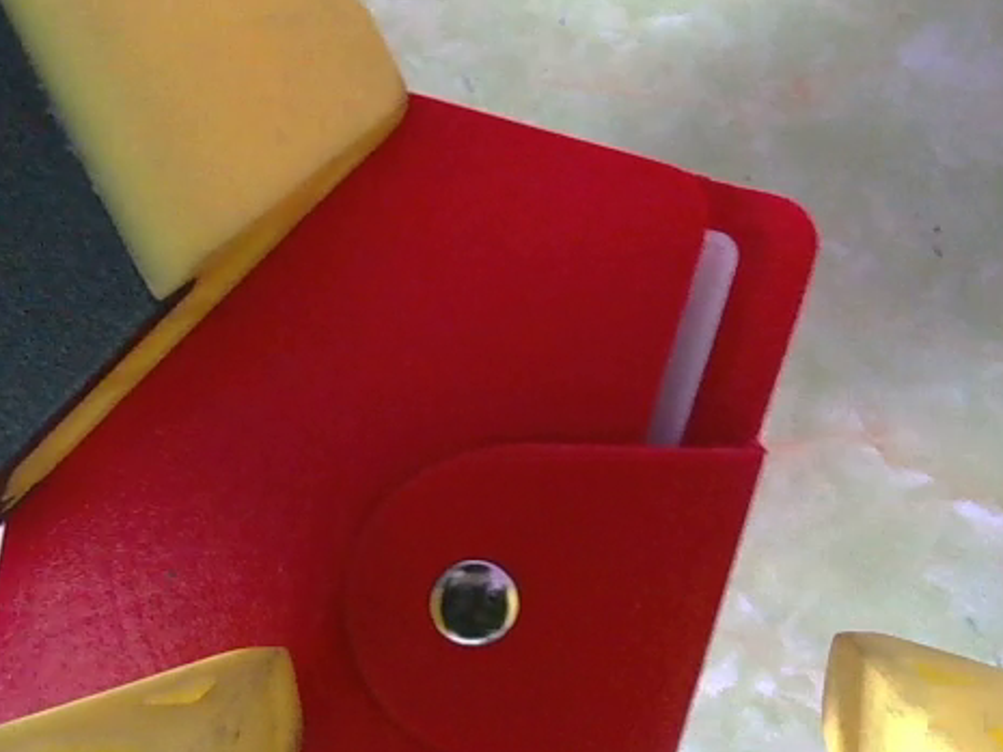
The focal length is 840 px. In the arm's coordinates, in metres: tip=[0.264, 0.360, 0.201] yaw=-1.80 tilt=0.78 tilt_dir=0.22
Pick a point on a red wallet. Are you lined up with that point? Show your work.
Red wallet: at (421, 395)
Where the gripper would land if it went straight down: (561, 683)
Offset right in the image ~ -0.011 m
Offset up in the image ~ 0.031 m
Image right, in the arm's axes = (cos(yaw), sin(yaw)) = (cos(-1.80), sin(-1.80)) = (-0.227, -0.974)
Image up, in the arm's axes = (-sin(yaw), cos(yaw)) = (0.974, -0.227)
Move = offset right * image right + offset up * image up = -0.011 * (-0.227, -0.974) + 0.031 * (0.974, -0.227) = (0.033, 0.004) m
New position = tip + move = (0.264, 0.360) + (0.033, 0.004) = (0.297, 0.364) m
Distance to move = sqrt(0.033**2 + 0.004**2) = 0.033 m
Lined up (within 0.02 m)? 0.033 >= 0.02, so no
